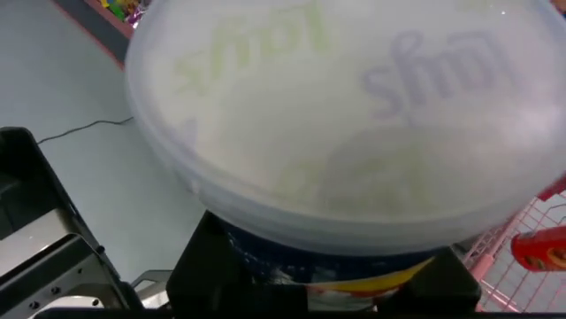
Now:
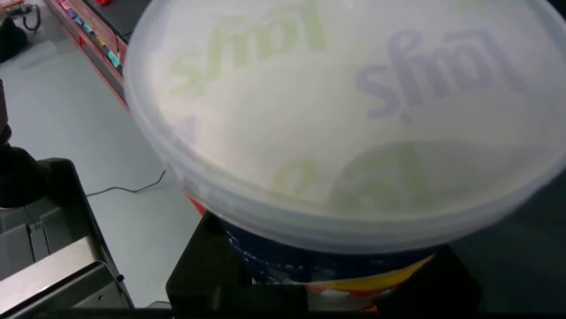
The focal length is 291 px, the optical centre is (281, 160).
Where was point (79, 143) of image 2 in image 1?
[51, 85]
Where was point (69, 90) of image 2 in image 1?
[29, 35]
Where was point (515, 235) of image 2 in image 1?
out of view
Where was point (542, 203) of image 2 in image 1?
out of view
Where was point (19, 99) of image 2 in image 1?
out of view
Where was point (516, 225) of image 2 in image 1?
out of view
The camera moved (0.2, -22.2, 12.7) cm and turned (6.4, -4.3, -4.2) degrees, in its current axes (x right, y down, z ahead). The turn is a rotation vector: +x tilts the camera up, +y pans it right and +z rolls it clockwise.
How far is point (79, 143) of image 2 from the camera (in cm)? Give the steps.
Match in image 1: (51, 85)
Lens distortion: small
Corrected for the turn = (51, 85) rotated by (-6.4, 4.3, 4.2) degrees = (94, 107)
Shift in y = 107 − 143 = -36 px
Pixels from centre = 107 − 160 = -53 px
Depth = (focal length × move down − pixels from centre × move ahead) / shift = (291 × (-22.2) − (-53) × 12.7) / (-36) = (-6460.2 − (-673.1)) / (-36) = -5787.1 / (-36) = 160.8 cm
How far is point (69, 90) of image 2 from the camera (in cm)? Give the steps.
Match in image 1: (29, 35)
Lens distortion: small
Corrected for the turn = (29, 35) rotated by (-6.4, 4.3, 4.2) degrees = (82, 62)
Shift in y = 62 − 90 = -28 px
Pixels from centre = 62 − 160 = -98 px
Depth = (focal length × move down − pixels from centre × move ahead) / shift = (291 × (-22.2) − (-98) × 12.7) / (-28) = (-6460.2 − (-1244.6)) / (-28) = -5215.6 / (-28) = 186.3 cm
